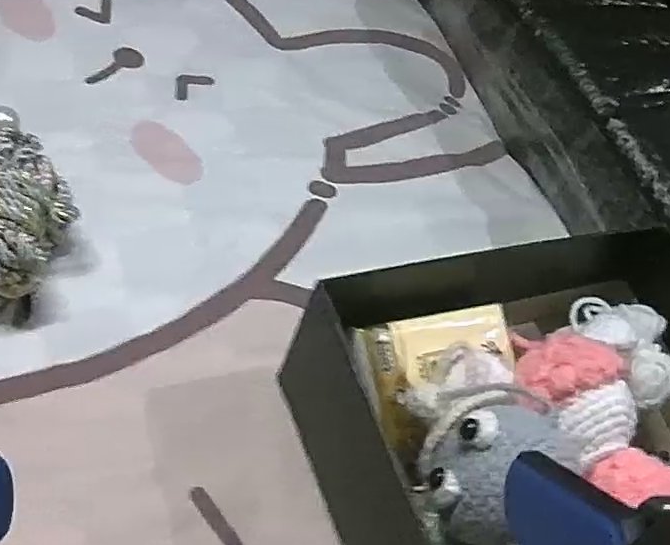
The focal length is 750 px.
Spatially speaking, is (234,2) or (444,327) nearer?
(444,327)

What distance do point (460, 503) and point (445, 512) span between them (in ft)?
0.04

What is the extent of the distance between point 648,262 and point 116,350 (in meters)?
0.27

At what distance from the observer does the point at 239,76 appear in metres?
0.44

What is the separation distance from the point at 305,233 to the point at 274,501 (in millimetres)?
144

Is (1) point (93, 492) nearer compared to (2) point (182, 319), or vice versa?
(1) point (93, 492)

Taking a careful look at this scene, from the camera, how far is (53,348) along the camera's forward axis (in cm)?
30.5

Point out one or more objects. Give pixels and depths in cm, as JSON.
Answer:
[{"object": "black box", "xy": [319, 376], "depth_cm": 28.3}, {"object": "grey mouse", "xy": [479, 456], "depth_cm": 24.0}]

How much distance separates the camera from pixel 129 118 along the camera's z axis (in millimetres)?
392

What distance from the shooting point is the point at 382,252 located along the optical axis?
0.39 meters

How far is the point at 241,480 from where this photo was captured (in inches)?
11.65

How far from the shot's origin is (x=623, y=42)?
0.44 meters

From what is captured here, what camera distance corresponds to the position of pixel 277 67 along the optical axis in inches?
17.77

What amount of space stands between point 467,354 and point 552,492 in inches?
7.33

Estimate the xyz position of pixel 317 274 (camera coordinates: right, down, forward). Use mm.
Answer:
(-9, 1, 370)

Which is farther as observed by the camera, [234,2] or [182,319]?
[234,2]

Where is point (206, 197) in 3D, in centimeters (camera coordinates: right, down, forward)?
(-6.5, -3.8, 37.7)

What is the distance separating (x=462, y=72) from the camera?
1.650ft
